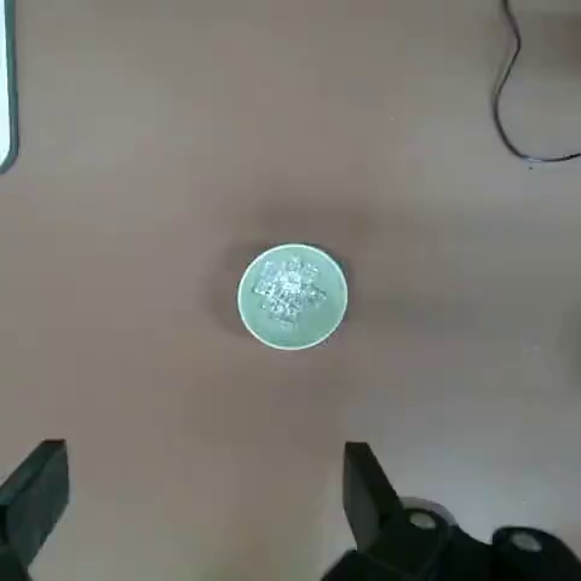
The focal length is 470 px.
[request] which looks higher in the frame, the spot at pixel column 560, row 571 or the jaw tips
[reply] the jaw tips
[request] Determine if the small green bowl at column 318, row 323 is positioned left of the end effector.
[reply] no
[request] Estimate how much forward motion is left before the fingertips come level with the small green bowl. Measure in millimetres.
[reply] 376
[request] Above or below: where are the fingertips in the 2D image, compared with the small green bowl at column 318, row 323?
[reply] below
